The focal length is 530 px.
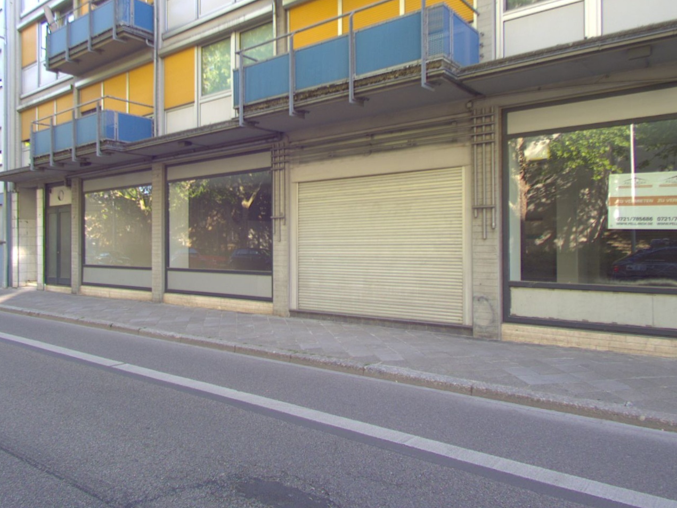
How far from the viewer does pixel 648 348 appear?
734 cm

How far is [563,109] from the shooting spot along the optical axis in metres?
7.78

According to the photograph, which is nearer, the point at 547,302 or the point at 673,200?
the point at 673,200

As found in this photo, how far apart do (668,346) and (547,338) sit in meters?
1.34

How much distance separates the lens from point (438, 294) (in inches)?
349

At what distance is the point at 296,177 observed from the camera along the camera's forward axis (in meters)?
10.3

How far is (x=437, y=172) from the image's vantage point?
8.84 m

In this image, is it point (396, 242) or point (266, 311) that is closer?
point (396, 242)

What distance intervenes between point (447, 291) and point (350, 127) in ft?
10.6

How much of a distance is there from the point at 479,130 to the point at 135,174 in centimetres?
896

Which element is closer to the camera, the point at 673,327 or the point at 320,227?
the point at 673,327

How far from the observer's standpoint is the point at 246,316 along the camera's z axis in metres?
10.8

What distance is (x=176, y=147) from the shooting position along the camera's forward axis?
37.6 ft

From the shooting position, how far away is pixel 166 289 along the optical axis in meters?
12.7

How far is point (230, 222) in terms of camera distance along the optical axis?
20030 millimetres

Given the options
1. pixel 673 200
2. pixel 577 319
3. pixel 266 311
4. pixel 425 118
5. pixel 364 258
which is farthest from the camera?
pixel 266 311

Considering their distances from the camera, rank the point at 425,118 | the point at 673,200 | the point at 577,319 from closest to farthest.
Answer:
1. the point at 673,200
2. the point at 577,319
3. the point at 425,118

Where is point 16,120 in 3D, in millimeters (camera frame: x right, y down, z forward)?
(-11189, -4525, 17037)

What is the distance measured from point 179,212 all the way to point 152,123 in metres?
2.26

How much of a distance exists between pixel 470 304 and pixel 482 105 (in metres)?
2.92

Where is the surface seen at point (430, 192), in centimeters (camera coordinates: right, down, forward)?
(146, -98, 888)

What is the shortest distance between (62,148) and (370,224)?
845cm

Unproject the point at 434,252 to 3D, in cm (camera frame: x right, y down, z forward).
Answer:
(151, -2, 887)
